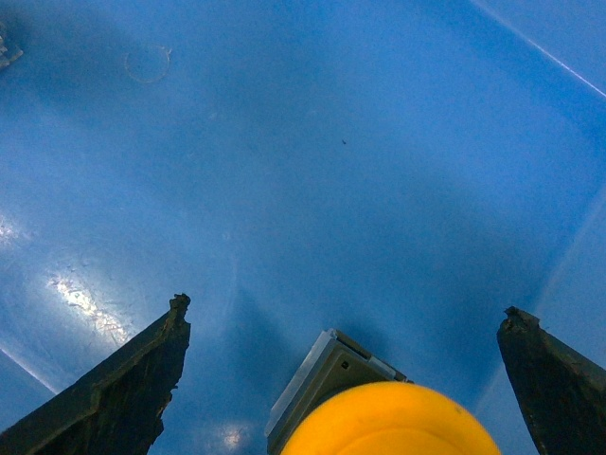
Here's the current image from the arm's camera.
### Seen from the camera, which is farther off, the yellow button seen at (390, 419) or the point at (236, 56)?
point at (236, 56)

### How far away does the point at (478, 200) sit from the point where this was shot in centimeters? A rough figure will do. Just the number.
14

### what is distance of the point at (527, 29) to the camera
Measure in centimeters. A rough figure will do. Just the number.
15

### how far apart the yellow button seen at (390, 419) and the point at (478, 200)
Measure in centimeters. A rough figure will do. Just the number.
10

### What's the depth to the point at (151, 191) in centimeters? A rough figure will do. Just the number.
13

### From the camera's point of view, is the point at (514, 174) more than 8 cm away?
yes

### What's the camera depth reading for the point at (387, 342) in centimeters? A rough figure will do. Just the number.
13

### Estimate depth: the point at (385, 100). Measure in centimeters. A rough figure will do. Just the number.
14

